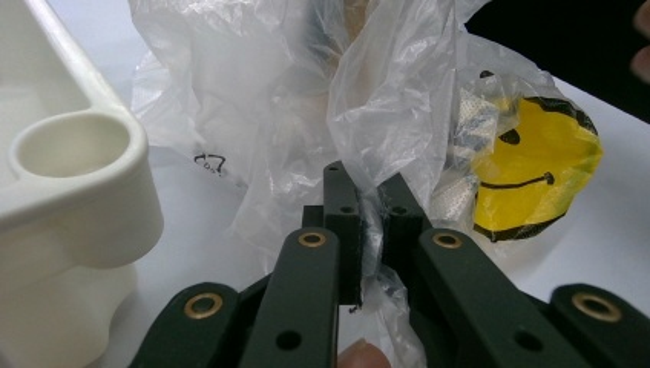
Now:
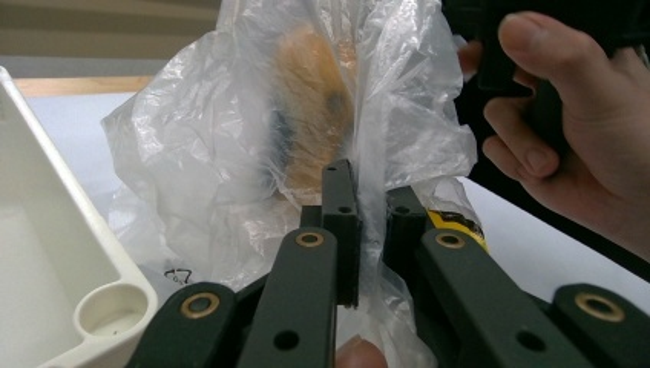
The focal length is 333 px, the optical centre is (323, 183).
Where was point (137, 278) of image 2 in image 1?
[116, 109]
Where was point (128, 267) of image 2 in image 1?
[104, 96]
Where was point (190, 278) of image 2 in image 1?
[224, 166]
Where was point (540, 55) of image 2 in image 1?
out of view
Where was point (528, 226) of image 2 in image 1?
[634, 130]
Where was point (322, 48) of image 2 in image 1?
out of view
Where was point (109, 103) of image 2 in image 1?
out of view
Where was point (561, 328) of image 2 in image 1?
on the gripper
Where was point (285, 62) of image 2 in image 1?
out of view
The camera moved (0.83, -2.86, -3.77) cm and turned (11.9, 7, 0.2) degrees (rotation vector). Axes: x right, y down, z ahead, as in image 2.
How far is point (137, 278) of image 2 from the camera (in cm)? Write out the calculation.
In image 1: (116, 109)
Lens distortion: small
With the camera's turn undone = (116, 109) rotated by (-11.9, -7, -0.2) degrees = (61, 177)
Disparity in y = 177 - 278 = -101 px
Pixels from centre = 177 - 183 = -6 px
Depth = (focal length × move down - pixels from centre × move ahead) / disparity = (333 × (-2.86) - (-6) × (-3.77)) / (-101) = (-952.38 - 22.62) / (-101) = -975 / (-101) = 9.7 cm
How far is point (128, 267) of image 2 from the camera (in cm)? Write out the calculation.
In image 1: (104, 96)
Lens distortion: small
With the camera's turn undone = (104, 96) rotated by (-11.9, -7, -0.2) degrees = (49, 163)
Disparity in y = 163 - 267 = -104 px
Pixels from centre = 163 - 183 = -20 px
Depth = (focal length × move down - pixels from centre × move ahead) / disparity = (333 × (-2.86) - (-20) × (-3.77)) / (-104) = (-952.38 - 75.4) / (-104) = -1027.78 / (-104) = 9.9 cm
